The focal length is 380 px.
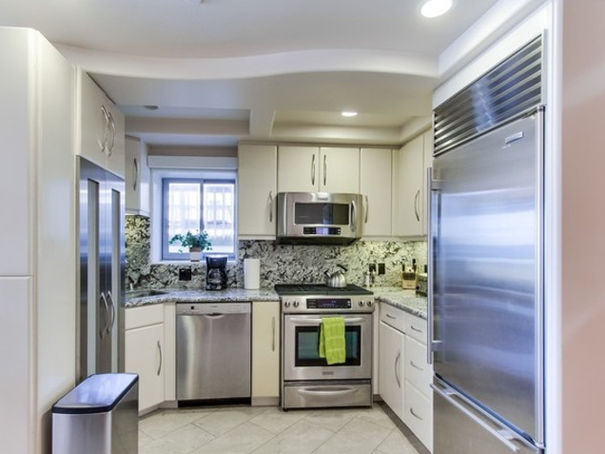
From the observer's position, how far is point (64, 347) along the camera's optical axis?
5.53 feet

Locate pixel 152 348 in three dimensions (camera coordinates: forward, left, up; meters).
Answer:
(2.73, 1.12, -0.91)

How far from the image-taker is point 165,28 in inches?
71.0

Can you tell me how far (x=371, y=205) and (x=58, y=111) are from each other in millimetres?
2525

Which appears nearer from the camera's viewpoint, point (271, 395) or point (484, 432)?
point (484, 432)

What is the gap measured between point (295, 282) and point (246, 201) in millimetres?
921

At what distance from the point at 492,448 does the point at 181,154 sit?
10.2ft

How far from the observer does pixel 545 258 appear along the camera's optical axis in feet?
4.89

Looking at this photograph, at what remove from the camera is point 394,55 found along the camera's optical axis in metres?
2.09

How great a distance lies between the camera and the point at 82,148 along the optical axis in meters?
1.88

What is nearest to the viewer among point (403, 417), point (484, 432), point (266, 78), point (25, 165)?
point (25, 165)

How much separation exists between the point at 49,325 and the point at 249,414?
178cm

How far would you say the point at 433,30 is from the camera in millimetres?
1916

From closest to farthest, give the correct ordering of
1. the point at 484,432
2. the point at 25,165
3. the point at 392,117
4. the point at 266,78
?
the point at 25,165
the point at 484,432
the point at 266,78
the point at 392,117

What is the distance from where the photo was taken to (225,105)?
2464mm

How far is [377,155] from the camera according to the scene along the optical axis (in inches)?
138

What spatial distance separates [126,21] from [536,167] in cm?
188

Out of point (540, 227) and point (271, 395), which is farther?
point (271, 395)

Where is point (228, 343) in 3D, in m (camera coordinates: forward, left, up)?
(2.95, 0.59, -0.92)

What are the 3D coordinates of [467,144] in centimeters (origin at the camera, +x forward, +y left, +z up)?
(192, -80, 40)

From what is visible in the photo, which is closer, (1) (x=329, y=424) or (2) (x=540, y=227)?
(2) (x=540, y=227)

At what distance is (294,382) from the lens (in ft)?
9.73

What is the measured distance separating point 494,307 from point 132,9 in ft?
6.80
